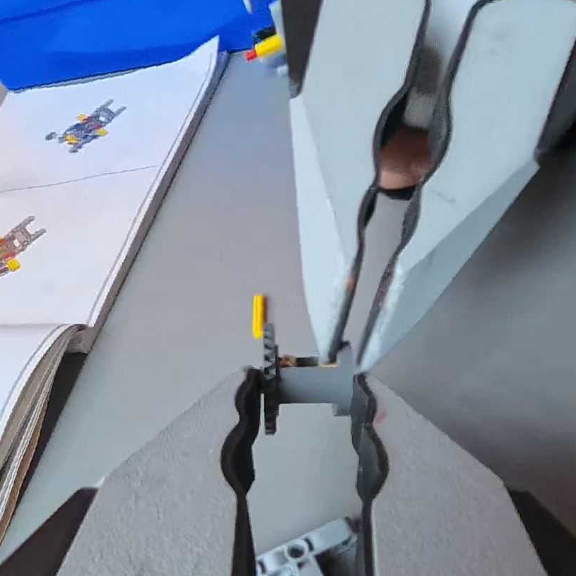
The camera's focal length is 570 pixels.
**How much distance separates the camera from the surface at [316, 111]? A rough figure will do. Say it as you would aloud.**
Fifteen centimetres

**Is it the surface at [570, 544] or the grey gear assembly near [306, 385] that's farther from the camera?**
The grey gear assembly near [306, 385]

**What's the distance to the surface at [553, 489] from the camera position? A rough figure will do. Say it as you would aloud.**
Sixteen centimetres

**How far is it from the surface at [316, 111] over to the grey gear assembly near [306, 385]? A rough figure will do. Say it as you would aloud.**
Seven centimetres

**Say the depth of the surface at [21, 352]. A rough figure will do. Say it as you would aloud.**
Twenty-six centimetres

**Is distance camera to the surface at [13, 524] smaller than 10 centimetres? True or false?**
False

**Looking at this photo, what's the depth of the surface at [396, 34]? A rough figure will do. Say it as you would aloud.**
Sixteen centimetres

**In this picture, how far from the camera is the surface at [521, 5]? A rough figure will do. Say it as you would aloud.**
Sixteen centimetres

